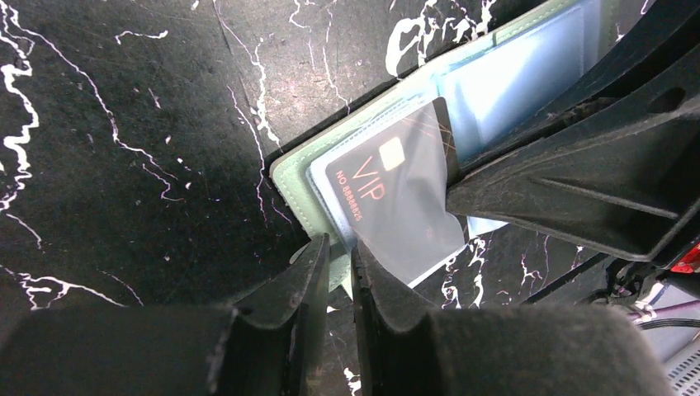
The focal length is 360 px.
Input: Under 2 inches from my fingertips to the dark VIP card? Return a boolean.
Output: true
